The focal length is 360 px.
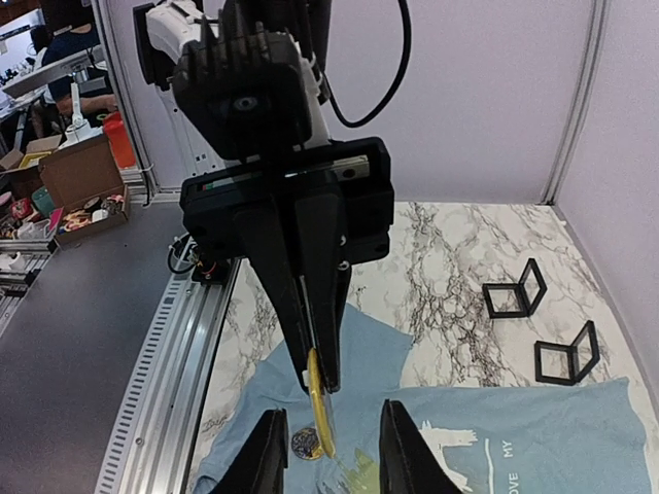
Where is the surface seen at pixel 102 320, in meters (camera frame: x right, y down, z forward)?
(-0.396, 0.137, 0.551)

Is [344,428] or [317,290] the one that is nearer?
[317,290]

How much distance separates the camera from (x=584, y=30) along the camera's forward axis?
51.6 cm

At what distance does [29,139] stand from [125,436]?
362.0 cm

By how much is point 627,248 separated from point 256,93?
73.2 centimetres

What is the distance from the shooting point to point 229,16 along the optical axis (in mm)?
89

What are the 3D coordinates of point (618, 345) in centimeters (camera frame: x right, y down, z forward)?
(51.9, 17.5, 45.0)

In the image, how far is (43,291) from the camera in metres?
0.603

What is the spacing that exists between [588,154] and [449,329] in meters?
0.533

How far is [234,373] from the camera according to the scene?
47.8 centimetres

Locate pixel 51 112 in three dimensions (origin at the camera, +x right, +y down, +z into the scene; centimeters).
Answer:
(-270.2, -133.0, 268.5)

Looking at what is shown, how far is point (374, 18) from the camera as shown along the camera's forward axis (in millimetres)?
566

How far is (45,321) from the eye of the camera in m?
0.545

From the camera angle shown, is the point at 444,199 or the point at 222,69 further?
the point at 444,199

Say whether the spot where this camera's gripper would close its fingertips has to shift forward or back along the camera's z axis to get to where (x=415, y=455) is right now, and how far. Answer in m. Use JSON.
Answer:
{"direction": "back", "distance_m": 0.028}

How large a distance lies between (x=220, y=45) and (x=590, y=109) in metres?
0.848

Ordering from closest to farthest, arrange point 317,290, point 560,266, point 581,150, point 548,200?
point 317,290 < point 560,266 < point 581,150 < point 548,200

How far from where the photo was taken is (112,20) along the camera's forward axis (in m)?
0.558

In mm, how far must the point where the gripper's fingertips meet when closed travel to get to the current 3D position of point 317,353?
39

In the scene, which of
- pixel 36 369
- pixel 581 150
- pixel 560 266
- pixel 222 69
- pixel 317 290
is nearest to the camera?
pixel 222 69

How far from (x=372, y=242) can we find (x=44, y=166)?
2.945 ft

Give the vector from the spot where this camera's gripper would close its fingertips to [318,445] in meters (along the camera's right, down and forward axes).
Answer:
(-0.004, 0.195, 0.297)

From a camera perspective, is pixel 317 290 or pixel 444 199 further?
pixel 444 199

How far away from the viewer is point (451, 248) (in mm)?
651

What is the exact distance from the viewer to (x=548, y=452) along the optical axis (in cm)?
34.9

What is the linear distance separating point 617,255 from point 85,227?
3.825ft

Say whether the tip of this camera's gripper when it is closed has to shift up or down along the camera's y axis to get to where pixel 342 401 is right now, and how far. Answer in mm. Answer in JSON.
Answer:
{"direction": "down", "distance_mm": 156}
